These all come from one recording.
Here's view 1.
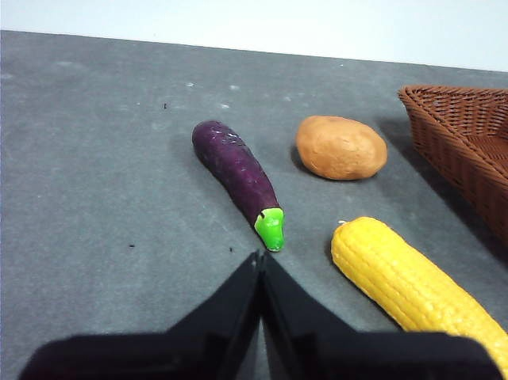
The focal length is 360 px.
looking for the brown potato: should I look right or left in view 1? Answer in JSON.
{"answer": "right"}

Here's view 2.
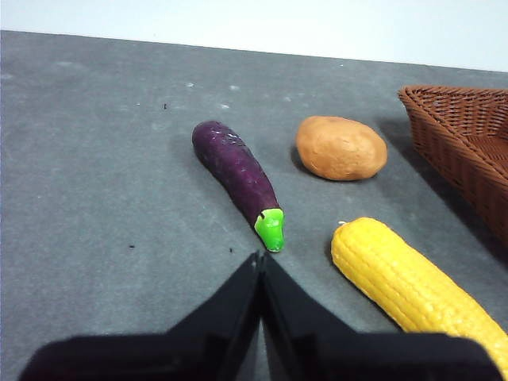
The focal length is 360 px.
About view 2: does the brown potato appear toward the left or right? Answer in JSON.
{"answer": "right"}

